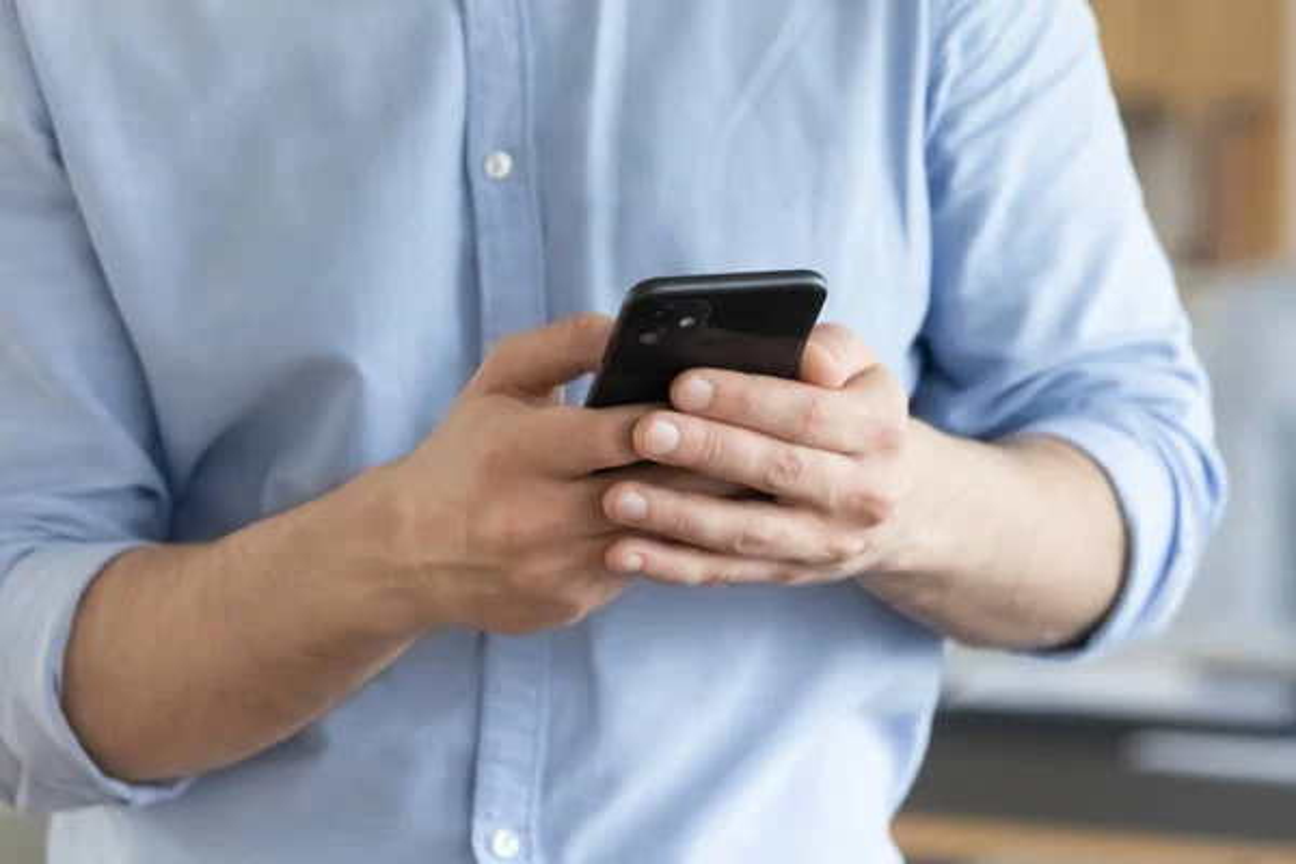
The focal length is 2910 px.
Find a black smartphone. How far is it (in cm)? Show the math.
Position in the image: (707, 331)
Edges: (595, 376), (826, 294)
Size in pixels = √((826 − 595)² + (376 − 294)²) = 245 px
True size ≈ 9.2 cm
Depth = focal length × true size / size in pixels = 2910 × 9.2 / 245 = 109.3 cm
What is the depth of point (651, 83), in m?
1.327
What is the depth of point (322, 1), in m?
1.337
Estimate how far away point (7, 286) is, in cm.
132.2
